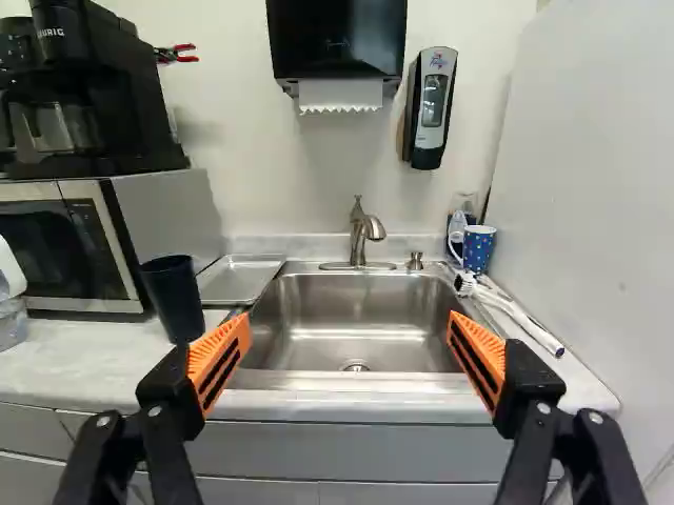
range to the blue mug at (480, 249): 29.5 inches
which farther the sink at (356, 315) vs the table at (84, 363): the sink
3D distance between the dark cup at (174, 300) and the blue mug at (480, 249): 31.0 inches
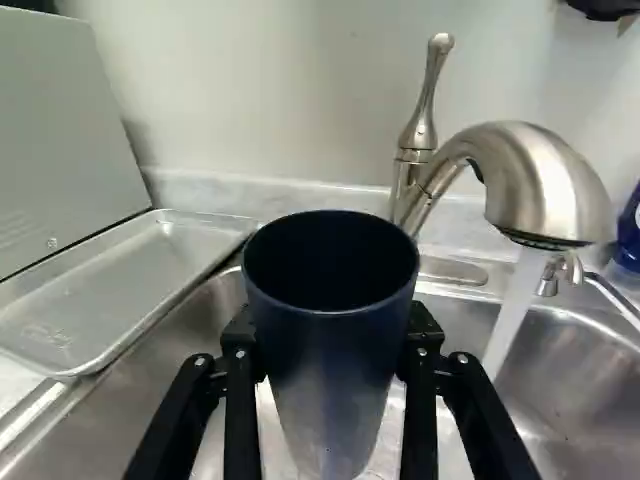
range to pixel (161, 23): 14.3 inches
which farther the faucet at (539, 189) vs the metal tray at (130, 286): the metal tray
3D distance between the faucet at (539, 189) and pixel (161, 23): 21.8 inches
